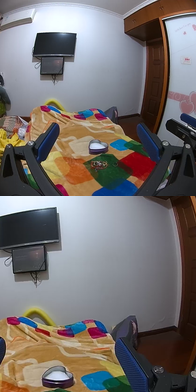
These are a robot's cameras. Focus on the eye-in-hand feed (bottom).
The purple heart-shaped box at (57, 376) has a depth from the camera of 417 mm.
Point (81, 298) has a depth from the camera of 1721 mm.
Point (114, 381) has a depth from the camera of 420 mm.
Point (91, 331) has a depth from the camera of 958 mm.
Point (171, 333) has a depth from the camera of 2060 mm.
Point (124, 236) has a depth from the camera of 1746 mm.
